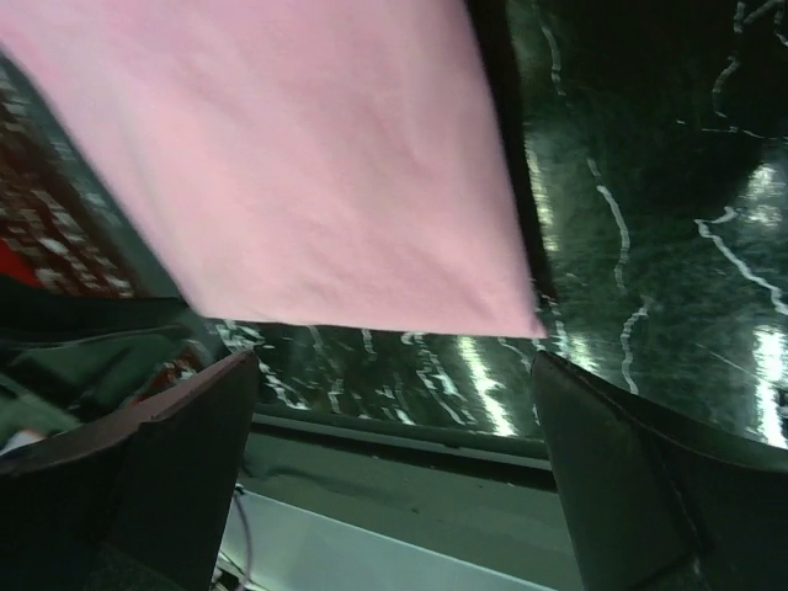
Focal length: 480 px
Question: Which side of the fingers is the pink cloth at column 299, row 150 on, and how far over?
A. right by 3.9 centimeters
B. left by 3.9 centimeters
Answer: B. left by 3.9 centimeters

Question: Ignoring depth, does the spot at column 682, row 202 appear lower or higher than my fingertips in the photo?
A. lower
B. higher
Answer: B. higher

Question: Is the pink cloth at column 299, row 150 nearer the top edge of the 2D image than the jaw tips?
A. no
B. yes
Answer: B. yes

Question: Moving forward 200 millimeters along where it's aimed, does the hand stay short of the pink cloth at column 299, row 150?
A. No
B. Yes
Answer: A. No

